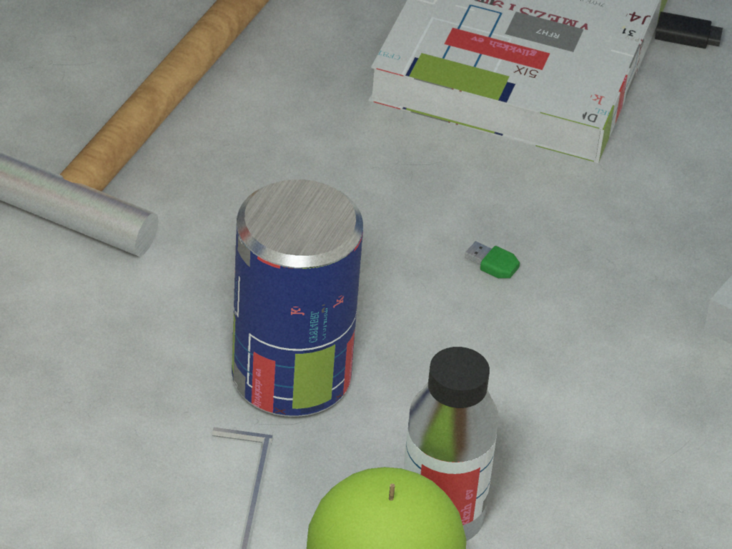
Find the distance between the can at (295, 297) and the camera. (Unit: cm) No need to be exact. Write numbers in words. One hundred thirty-five centimetres
how far away is the USB stick at (493, 260) from the camera in this shot
(Unit: cm) No need to be exact. Write numbers in words. One hundred fifty centimetres
What distance separates the plug at (687, 31) from the camera? (Unit: cm) No need to be exact. Write numbers in words. One hundred sixty-six centimetres
Could you estimate how far the bottle at (455, 432) is from the camera? (Unit: cm) No need to be exact. Write numbers in words. One hundred thirty centimetres
I want to know how far the USB stick at (493, 260) is from the plug at (687, 31). (Unit: cm) No need to be exact. Write numbers in words. Twenty-five centimetres
What depth does the camera see pixel (545, 282) at? (Unit: cm) No need to be exact. Write numbers in words. One hundred fifty centimetres
Compute the depth of pixel (522, 151) in camera coordinates. (Unit: cm) No need to be exact. Write numbers in words. One hundred fifty-eight centimetres
Work out how far pixel (64, 491) is from the camera's viewpoint. (Unit: cm) No need to be exact. Write numbers in words. One hundred thirty-seven centimetres
